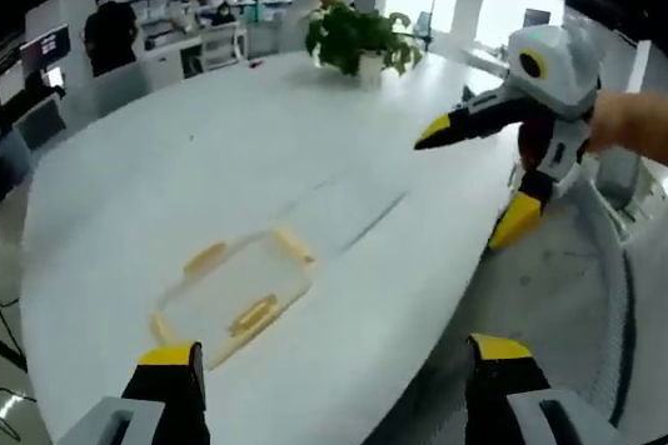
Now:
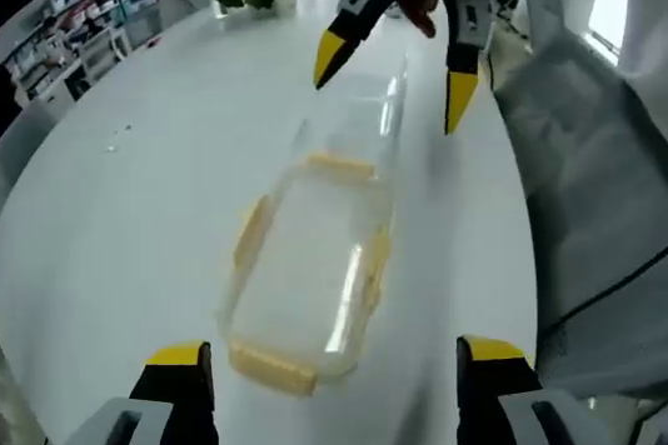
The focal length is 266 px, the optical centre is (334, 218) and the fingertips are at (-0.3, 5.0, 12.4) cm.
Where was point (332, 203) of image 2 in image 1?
[268, 269]
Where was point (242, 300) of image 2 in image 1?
[176, 298]
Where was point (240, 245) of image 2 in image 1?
[192, 264]
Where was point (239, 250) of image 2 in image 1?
[190, 267]
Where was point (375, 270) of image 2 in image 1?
[251, 323]
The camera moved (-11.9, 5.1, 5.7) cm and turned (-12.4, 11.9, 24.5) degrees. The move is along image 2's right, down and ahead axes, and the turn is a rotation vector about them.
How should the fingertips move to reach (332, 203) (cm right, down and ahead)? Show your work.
Same point in image 1: (268, 269)
Lens distortion: small
Corrected for the turn = (268, 269) rotated by (12.4, -11.9, -24.5) degrees = (227, 249)
Parallax in x = 227 - 332 = -105 px
Pixels from centre = 227 - 334 = -107 px
Depth = (focal length * move right - pixels from centre * move ahead) / parallax = (266 * (-11.9) - (-107) * 5.7) / (-105) = (-3165.4 - (-609.9)) / (-105) = -2555.5 / (-105) = 24.3 cm
Right of the camera = (x - centre x) * depth / focal length = (332 - 334) * 24.3 / 266 = -0.2 cm
Down from the camera = (y - centre y) * depth / focal length = (203 - 218) * 24.3 / 266 = -1.4 cm
From the fingertips = (right, down, depth) - fingertips = (-0.2, -1.4, 24.3) - (-0.3, 5.0, 12.4) = (0.1, -6.4, 11.9) cm
Would closing now pinch that exact spot? no
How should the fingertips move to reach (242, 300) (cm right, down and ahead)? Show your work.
Same point in image 1: (176, 298)
Lens distortion: too large to triangulate
Depth by eye ~ 19.1 cm
Right of the camera ~ -7.2 cm
Down from the camera ~ 6.4 cm
From the fingertips = (right, down, depth) - fingertips = (-7.2, 6.4, 19.1) - (-0.3, 5.0, 12.4) = (-6.9, 1.4, 6.7) cm
Would closing now pinch that exact spot? no
